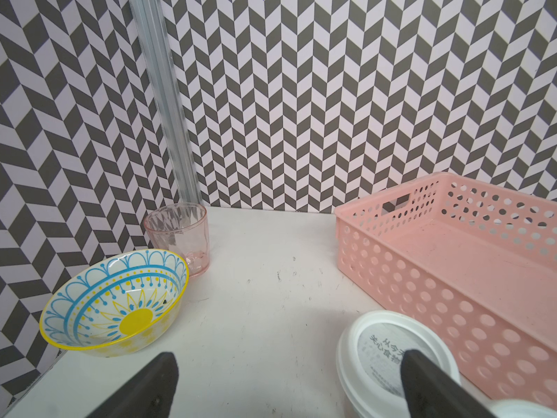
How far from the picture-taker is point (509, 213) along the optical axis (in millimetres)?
345

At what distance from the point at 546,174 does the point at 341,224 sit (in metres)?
0.39

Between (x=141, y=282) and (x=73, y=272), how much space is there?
3.96 inches

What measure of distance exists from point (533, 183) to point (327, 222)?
13.63 inches

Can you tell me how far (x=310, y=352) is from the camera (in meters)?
0.21

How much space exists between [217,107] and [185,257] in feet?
0.92

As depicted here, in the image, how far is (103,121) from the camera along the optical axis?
324 millimetres

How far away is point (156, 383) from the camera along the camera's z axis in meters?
0.07

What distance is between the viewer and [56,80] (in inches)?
10.34

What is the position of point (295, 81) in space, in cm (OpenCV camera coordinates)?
(2.8, -20.0, 40.4)

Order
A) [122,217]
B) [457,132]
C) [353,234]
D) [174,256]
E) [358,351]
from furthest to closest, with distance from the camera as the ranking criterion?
[457,132] → [122,217] → [353,234] → [174,256] → [358,351]

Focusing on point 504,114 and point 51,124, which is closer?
point 51,124

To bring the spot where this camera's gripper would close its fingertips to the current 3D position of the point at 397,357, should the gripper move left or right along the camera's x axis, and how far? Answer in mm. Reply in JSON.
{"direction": "right", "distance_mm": 76}

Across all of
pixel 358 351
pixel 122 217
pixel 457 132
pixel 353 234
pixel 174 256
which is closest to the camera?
pixel 358 351

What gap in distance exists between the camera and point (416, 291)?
8.73 inches

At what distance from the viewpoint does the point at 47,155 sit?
10.00 inches

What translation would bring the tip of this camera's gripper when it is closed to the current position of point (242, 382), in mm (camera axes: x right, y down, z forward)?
(-29, 83, 98)

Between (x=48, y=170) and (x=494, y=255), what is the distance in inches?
23.11

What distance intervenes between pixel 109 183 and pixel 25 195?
0.348ft

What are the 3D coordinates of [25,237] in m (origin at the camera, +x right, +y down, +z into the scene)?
(-0.261, 0.027, 0.232)

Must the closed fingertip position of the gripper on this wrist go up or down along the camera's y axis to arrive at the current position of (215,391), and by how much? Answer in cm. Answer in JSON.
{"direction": "down", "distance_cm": 8.7}

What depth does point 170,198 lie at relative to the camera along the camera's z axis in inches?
18.68

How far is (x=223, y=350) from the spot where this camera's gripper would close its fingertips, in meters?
0.15

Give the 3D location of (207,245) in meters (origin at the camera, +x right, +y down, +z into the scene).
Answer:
(-0.095, 0.047, 0.310)

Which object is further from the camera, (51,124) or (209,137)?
(209,137)

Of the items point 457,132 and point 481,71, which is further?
point 457,132

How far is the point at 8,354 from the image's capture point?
0.22 meters
